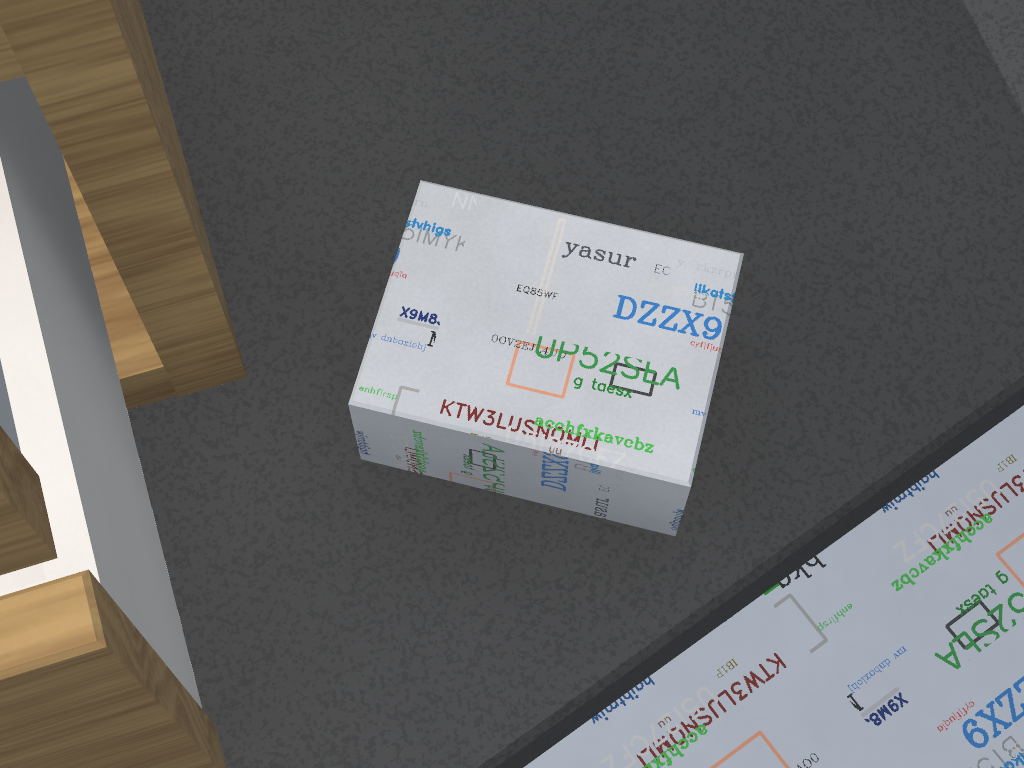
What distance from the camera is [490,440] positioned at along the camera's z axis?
1.139 feet

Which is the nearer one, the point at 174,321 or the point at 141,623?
the point at 141,623

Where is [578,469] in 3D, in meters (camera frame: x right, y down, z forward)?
(0.014, 0.018, 0.349)

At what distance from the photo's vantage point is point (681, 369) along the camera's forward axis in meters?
0.35

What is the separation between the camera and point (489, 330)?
355mm

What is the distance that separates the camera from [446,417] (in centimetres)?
34.7

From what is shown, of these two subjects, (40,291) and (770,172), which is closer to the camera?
(40,291)

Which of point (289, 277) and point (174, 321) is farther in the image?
point (289, 277)

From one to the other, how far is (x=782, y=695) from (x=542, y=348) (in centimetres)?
95.6

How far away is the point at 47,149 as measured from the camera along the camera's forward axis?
14.33 inches

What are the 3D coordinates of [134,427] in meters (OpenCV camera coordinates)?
(-0.090, 0.010, 0.384)

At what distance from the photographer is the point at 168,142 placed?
32.9 centimetres

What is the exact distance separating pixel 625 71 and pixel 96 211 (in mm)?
168

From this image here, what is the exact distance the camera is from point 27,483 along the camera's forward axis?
206 mm

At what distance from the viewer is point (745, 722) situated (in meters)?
1.25

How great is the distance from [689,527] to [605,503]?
0.02 m

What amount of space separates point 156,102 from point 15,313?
2.86 inches
